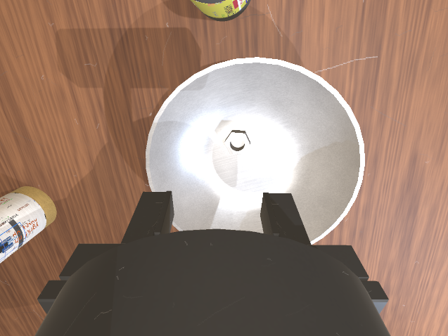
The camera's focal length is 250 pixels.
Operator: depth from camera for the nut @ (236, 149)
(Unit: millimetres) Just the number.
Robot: 216
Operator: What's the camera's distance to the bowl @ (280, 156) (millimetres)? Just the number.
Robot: 220
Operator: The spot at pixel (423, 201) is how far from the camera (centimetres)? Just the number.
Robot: 22.6
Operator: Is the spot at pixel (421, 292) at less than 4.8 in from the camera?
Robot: No.
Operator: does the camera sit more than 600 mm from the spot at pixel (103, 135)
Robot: No.
